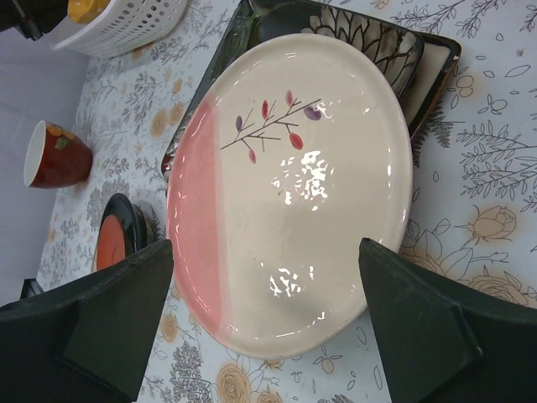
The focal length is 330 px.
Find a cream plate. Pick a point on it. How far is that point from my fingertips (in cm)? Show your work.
Where the fingertips would meet: at (265, 247), depth ≈ 14.9 cm
Cream plate: at (291, 170), depth ≈ 20.6 cm
Forward = object depth − fingertip depth = 20.6 − 14.9 = 5.7 cm
Right of the fingertips ≈ 1.6 cm
Down from the fingertips ≈ -4.1 cm
Total distance = √(forward² + right² + down²) = √(5.7² + 1.6² + (-4.1)²) = 7.2 cm
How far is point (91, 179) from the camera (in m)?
0.567
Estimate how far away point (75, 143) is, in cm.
54.5
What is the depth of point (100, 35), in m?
0.444
